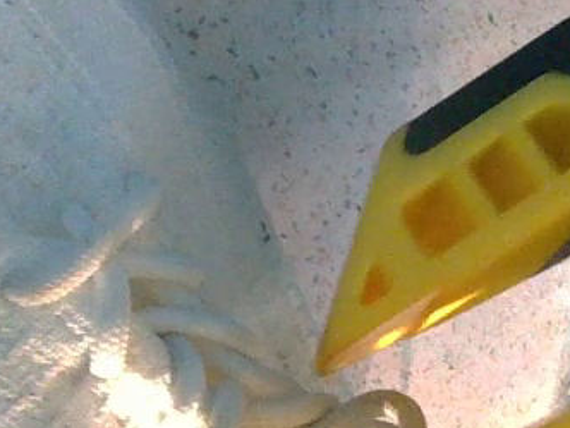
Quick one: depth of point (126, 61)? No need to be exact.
The depth is 13 cm.
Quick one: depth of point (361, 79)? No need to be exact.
The depth is 22 cm.
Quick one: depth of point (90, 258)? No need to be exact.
The depth is 10 cm.
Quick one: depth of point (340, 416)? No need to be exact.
The depth is 12 cm.
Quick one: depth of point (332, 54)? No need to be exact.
The depth is 21 cm.
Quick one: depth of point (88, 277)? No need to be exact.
The depth is 10 cm.
